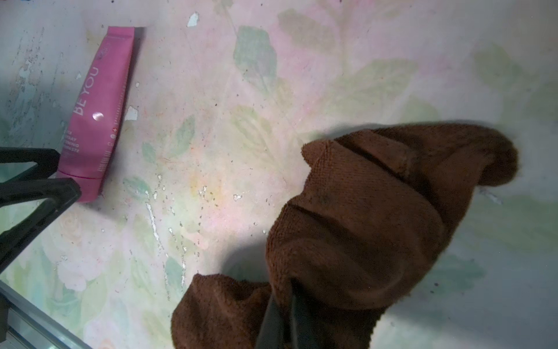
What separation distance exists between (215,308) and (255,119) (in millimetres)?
116

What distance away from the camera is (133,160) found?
18.3cm

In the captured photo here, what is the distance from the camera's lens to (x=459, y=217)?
97 millimetres

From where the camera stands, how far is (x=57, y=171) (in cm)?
17.4

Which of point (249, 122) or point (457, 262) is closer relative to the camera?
point (457, 262)

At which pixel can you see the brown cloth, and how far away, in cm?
(377,211), 9.1 cm

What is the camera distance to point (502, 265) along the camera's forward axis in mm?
102

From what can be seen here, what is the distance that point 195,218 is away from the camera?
0.161m

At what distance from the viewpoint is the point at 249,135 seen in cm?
14.6

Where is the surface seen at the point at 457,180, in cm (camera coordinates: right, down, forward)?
(8.4, 0.1, 9.3)

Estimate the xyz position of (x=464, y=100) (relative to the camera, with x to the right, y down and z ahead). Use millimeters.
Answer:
(100, -40, 106)

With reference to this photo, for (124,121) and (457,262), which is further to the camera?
(124,121)

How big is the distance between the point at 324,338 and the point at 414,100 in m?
0.122

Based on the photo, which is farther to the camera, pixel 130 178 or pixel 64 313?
pixel 64 313

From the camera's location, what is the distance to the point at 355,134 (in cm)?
11.1

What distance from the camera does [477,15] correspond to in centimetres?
10.4

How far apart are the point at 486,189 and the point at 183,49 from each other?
0.228m

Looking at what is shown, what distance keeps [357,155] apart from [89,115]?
22.1cm
